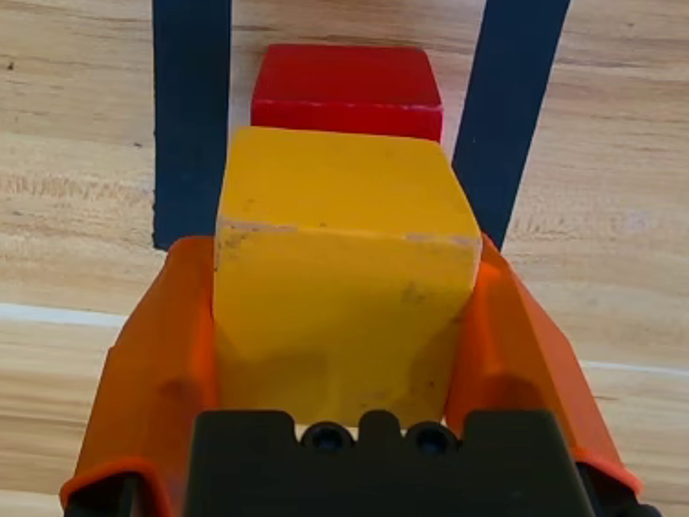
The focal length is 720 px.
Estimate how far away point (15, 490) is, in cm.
27.5
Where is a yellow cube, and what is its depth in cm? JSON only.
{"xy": [344, 263], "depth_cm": 11.4}
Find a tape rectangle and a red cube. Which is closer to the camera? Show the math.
Tape rectangle: at (190, 55), depth ≈ 18.6 cm
Red cube: at (348, 90), depth ≈ 15.2 cm
Comparison: 15.2 < 18.6
Closer: red cube
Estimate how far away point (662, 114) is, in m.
0.187
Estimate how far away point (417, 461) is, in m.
0.076
